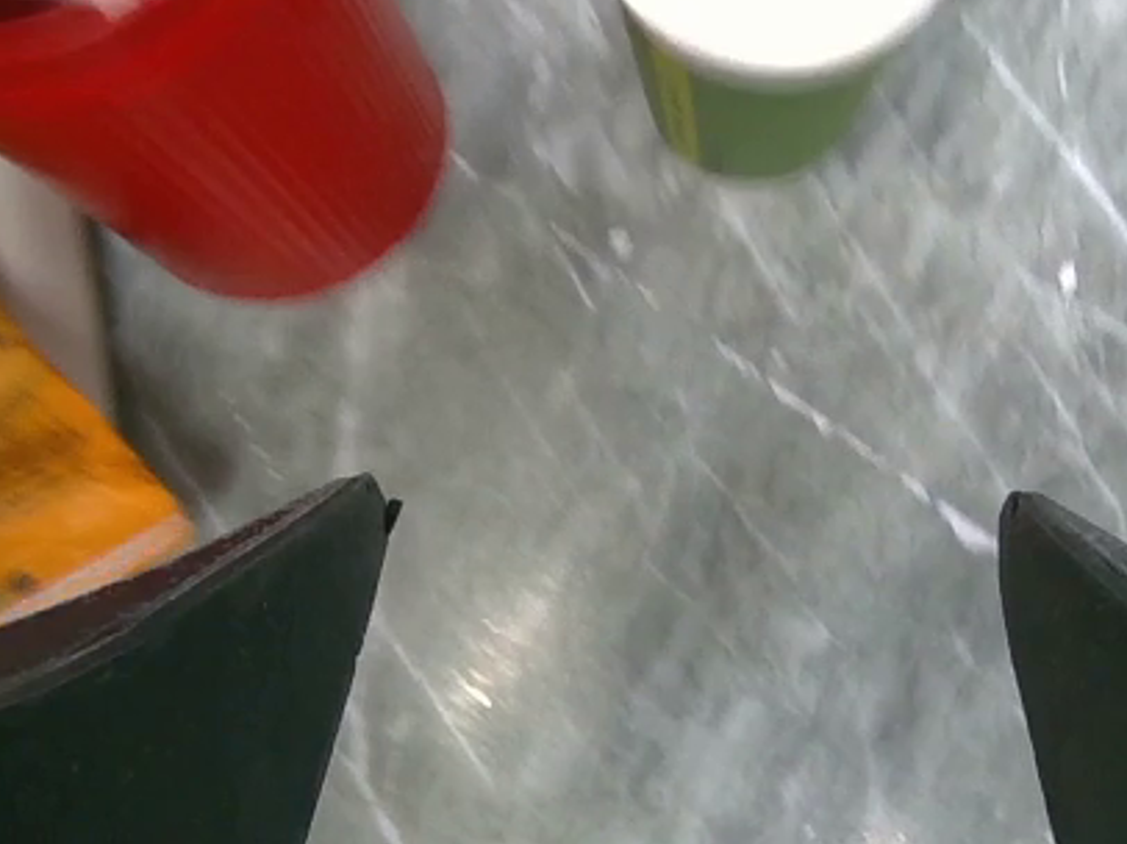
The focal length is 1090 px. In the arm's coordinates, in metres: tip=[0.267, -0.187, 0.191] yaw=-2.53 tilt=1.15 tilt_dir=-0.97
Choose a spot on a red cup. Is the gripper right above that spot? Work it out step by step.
Red cup: at (248, 126)
Going straight down, the gripper lands at: (699, 602)
Gap right in the picture ≈ -0.103 m
Gap up in the picture ≈ 0.099 m
Picture right, in the arm's axes = (cos(yaw), sin(yaw)) = (cos(-2.53), sin(-2.53)) = (-0.819, -0.574)
Picture up, in the arm's axes = (-sin(yaw), cos(yaw)) = (0.574, -0.819)
Move = gap right · picture right + gap up · picture up = -0.103 · (-0.819, -0.574) + 0.099 · (0.574, -0.819) = (0.141, -0.022) m
Target = tip + move = (0.267, -0.187) + (0.141, -0.022) = (0.408, -0.209) m
Length of the move = √(0.141² + (-0.022)²) = 0.143 m
Lined up (within 0.02 m)? 0.143 ≥ 0.02, so no
